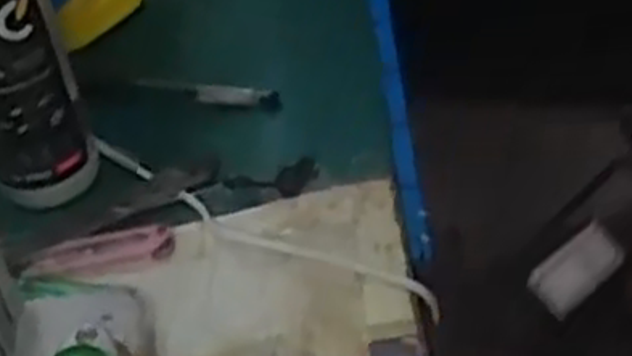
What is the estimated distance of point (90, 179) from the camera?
0.55m

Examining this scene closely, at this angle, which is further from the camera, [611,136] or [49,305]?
[611,136]

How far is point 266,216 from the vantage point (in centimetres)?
50.6

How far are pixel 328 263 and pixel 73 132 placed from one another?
139mm

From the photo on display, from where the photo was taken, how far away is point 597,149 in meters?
1.24

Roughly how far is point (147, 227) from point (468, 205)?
0.82m

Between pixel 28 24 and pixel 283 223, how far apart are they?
0.14 meters

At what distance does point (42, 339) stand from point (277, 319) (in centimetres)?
9.5

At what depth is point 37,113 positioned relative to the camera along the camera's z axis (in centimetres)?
50.8

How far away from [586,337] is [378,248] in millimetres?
155

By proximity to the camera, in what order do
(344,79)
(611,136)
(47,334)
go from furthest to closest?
(611,136) > (344,79) > (47,334)

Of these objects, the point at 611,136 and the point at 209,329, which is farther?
the point at 611,136

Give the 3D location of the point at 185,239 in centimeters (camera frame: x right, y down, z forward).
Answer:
(-5.9, 2.8, 51.4)

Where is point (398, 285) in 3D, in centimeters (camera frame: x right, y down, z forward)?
(3.4, 4.5, 47.2)

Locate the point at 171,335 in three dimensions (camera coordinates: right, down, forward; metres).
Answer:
(-0.061, 0.066, 0.474)

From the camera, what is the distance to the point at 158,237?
0.51 m

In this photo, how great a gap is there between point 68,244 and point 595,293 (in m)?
0.26

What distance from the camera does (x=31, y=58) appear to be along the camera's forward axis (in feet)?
1.61

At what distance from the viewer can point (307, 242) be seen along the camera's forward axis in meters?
0.49

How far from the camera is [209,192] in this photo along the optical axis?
1.733 feet

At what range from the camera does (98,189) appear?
0.55 meters

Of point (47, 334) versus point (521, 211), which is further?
point (521, 211)

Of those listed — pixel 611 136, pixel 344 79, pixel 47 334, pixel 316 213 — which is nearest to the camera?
pixel 47 334
